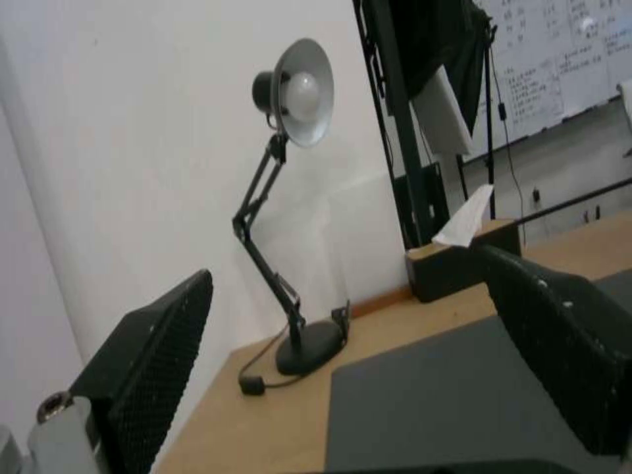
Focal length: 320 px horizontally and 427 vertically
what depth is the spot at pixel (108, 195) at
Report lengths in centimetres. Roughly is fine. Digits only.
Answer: 85
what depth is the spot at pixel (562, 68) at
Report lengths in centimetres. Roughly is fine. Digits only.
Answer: 213
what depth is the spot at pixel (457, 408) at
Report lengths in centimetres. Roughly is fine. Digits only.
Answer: 40
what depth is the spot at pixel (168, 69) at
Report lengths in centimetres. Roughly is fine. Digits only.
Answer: 80
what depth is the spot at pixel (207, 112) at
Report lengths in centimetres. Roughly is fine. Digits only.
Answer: 80
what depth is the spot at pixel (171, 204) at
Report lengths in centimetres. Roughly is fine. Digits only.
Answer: 85
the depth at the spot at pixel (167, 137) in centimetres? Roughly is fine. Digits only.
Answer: 82
